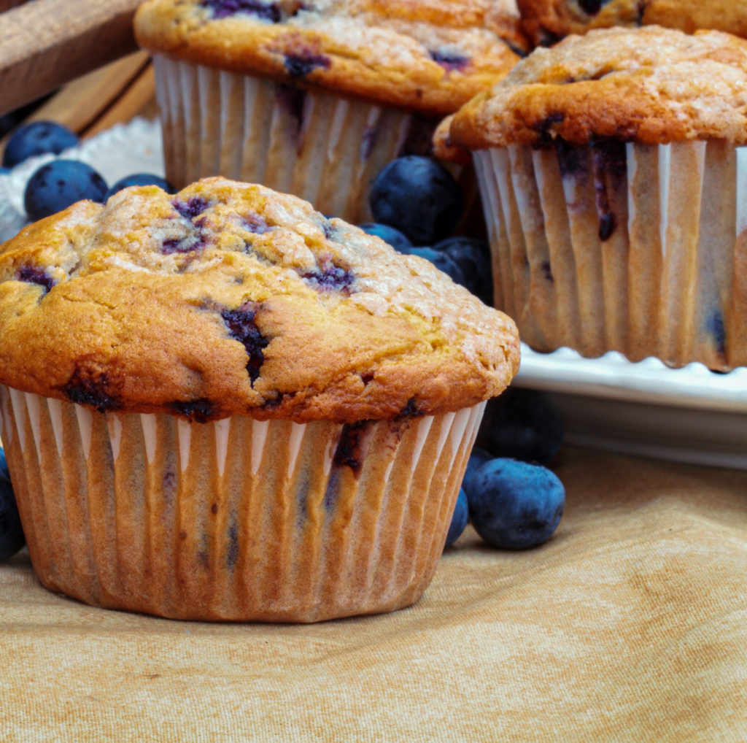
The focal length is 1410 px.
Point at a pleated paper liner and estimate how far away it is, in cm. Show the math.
Position in the image: (288, 138)
Edge pixels: (158, 104), (474, 183)
Size in the image = √((474 − 158)² + (183 − 104)²) = 326 px
Actual size ≈ 6.3 cm
Depth = focal length × actual size ÷ size in the image = 1410 × 6.3 ÷ 326 = 27.2 cm
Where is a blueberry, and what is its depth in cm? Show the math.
Position in the image: (516, 503)
Edge pixels: (468, 500), (564, 506)
Size in the image = √((564 − 468)² + (506 − 500)²) = 96 px
Actual size ≈ 1.5 cm
Depth = focal length × actual size ÷ size in the image = 1410 × 1.5 ÷ 96 = 22.0 cm
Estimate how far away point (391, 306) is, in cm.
19.5
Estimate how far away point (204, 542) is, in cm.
19.4
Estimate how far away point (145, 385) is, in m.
0.18
